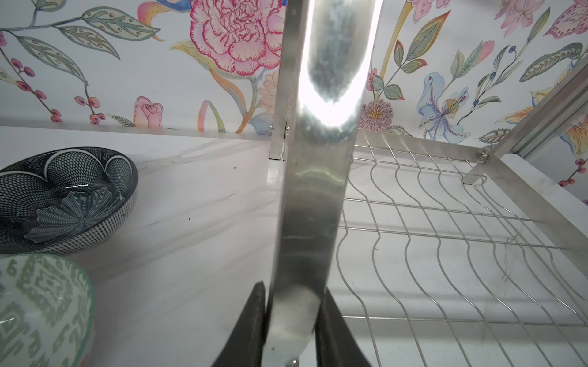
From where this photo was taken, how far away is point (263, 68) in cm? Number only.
35.9

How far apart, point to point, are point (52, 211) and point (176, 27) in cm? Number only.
26.7

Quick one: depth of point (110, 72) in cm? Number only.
32.3

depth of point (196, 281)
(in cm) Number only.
20.6

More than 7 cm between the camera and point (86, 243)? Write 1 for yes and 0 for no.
1

